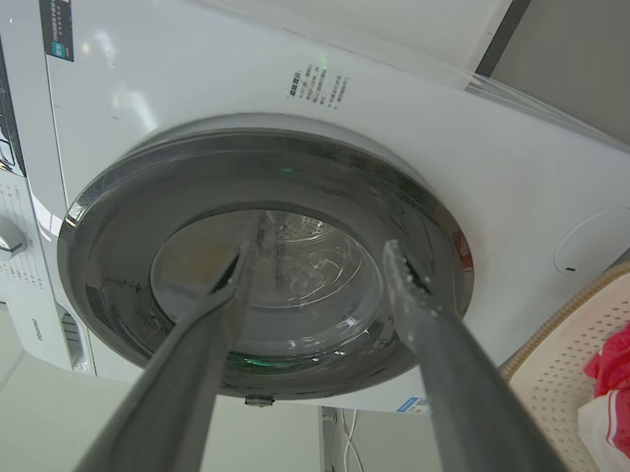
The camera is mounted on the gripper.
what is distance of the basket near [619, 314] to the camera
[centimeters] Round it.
37 centimetres

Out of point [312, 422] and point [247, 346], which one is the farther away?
point [312, 422]

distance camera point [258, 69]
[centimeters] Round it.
27 centimetres

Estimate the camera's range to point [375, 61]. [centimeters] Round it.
27 centimetres

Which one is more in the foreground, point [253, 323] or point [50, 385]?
point [253, 323]

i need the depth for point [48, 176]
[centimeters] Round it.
33 centimetres

